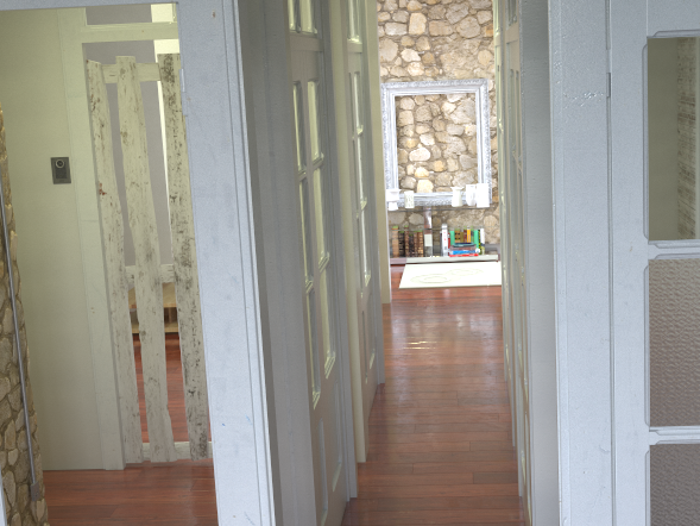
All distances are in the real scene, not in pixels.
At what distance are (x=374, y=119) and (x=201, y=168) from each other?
6.40 meters

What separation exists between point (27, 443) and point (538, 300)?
82.7 inches

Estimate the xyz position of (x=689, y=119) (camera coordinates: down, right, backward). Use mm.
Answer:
(-310, 736, -2233)

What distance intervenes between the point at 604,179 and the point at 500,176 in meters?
4.09

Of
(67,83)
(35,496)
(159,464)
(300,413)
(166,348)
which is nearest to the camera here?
(300,413)

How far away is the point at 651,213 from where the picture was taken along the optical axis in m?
2.28

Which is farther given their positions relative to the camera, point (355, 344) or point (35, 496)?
point (355, 344)

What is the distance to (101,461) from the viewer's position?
221 inches

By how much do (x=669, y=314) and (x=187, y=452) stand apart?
3.74 m

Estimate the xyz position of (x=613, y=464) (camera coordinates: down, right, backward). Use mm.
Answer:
(466, 610, -2408)

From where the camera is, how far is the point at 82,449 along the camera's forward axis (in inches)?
221

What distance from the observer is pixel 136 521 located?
4934 millimetres

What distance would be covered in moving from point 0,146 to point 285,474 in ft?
5.39

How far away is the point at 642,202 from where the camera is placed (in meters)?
2.26

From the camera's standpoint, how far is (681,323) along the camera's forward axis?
2.32 metres

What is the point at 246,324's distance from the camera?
2409 mm

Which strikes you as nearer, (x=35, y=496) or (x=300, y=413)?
(x=300, y=413)

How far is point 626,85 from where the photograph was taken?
2.22 meters

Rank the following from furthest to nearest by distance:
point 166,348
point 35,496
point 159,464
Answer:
point 166,348, point 159,464, point 35,496

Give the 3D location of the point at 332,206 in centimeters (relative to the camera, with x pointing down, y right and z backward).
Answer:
(-25, -8, -472)

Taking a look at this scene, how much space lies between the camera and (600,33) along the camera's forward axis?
7.20 ft

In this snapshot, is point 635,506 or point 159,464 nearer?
point 635,506

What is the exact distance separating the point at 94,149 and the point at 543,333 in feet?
8.93
